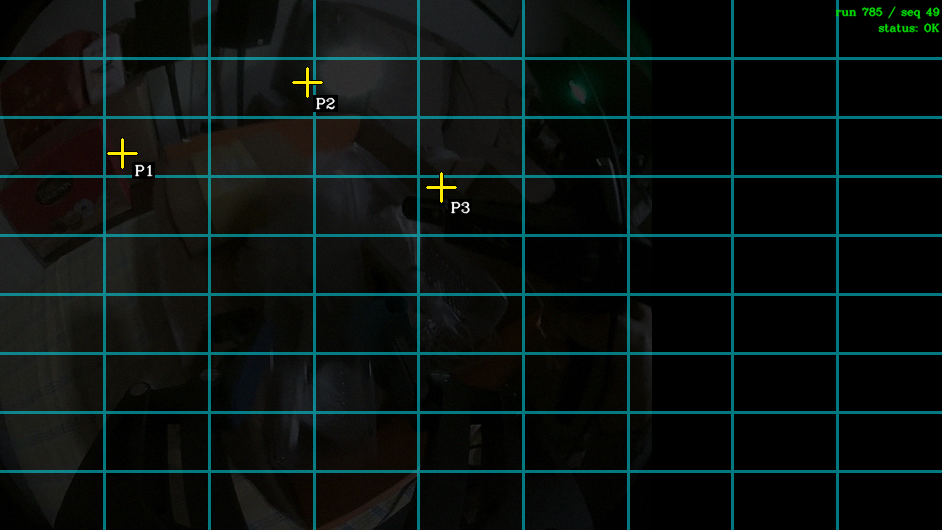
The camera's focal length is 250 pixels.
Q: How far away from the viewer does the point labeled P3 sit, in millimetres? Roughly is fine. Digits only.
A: 233
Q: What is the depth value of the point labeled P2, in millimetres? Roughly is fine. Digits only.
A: 674
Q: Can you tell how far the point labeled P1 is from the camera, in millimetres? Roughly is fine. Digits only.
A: 413
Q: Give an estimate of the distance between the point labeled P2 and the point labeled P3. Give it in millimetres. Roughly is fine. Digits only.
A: 702
